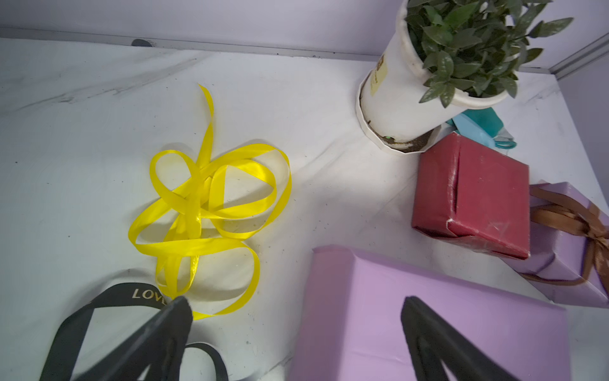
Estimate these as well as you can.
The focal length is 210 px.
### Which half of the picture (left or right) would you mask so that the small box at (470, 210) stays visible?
left

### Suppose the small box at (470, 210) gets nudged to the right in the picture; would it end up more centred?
no

